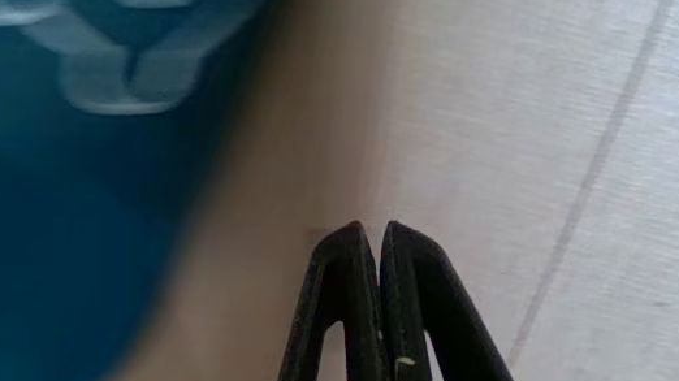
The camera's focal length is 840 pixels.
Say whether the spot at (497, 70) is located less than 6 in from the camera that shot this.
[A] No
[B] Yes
A

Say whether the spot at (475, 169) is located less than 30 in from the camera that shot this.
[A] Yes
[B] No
A

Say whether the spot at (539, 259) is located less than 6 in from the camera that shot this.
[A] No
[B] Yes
A

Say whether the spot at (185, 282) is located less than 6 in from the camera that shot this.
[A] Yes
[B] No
B

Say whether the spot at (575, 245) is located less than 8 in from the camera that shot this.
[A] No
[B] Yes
A

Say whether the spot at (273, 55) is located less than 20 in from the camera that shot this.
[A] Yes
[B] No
A

